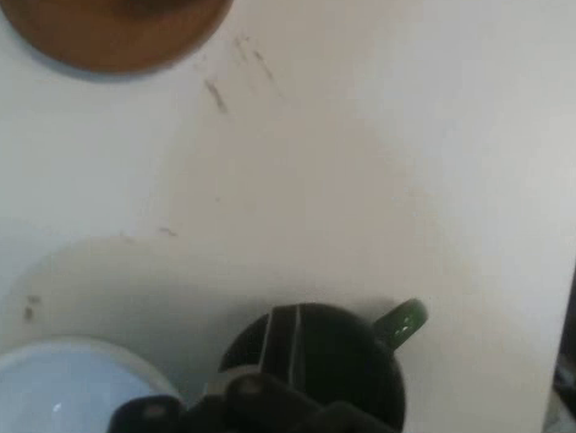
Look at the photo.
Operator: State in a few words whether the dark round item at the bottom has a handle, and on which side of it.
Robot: yes, on its right
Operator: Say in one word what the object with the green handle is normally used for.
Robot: drinking
Operator: camera to the white bowl at (45, 410) distance pls
Reply in plain English.
Robot: Around 0.426 metres.
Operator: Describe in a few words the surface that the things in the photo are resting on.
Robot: a white, marked tabletop
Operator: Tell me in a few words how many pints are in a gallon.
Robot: eight pints
Operator: Point (17, 266) is how far from the camera? Reply in plain English.
Robot: 0.462 metres, roughly.
